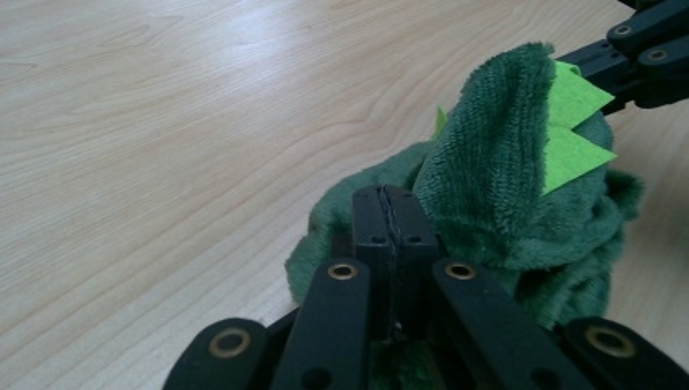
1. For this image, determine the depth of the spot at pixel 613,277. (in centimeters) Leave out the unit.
19.6
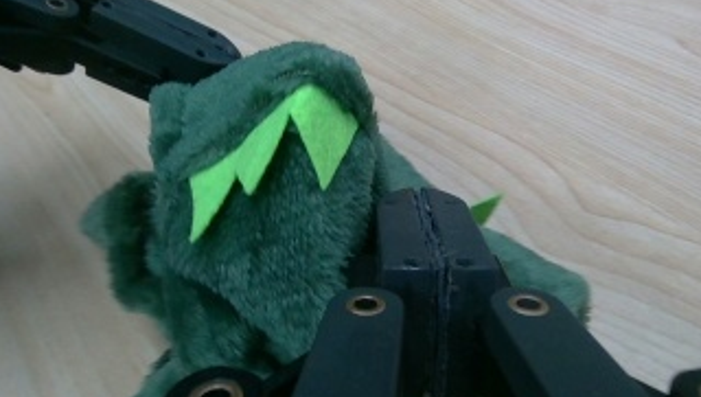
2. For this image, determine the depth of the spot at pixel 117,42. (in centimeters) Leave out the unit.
13.9
